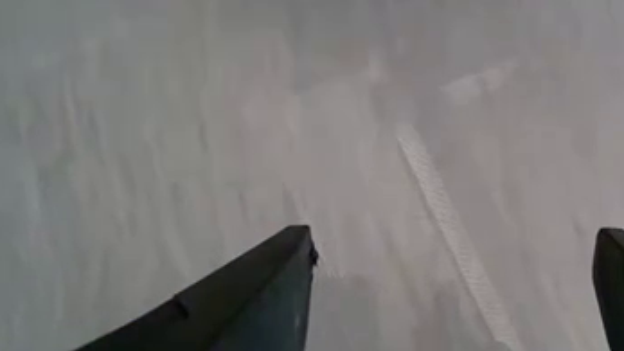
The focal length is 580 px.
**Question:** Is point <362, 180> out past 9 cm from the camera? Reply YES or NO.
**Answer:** YES

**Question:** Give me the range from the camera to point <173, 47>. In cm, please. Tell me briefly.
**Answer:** The distance from the camera to point <173, 47> is 18.8 cm.

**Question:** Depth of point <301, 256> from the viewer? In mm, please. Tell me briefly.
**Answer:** Point <301, 256> has a depth from the camera of 95 mm.

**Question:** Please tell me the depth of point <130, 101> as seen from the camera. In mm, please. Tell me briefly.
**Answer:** Measured from the camera, point <130, 101> is 184 mm away.

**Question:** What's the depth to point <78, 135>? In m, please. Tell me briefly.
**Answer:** The camera sees point <78, 135> at a depth of 0.182 m.

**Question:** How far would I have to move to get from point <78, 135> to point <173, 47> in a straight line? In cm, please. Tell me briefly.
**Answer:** The direct distance between point <78, 135> and point <173, 47> works out to 3.8 cm.

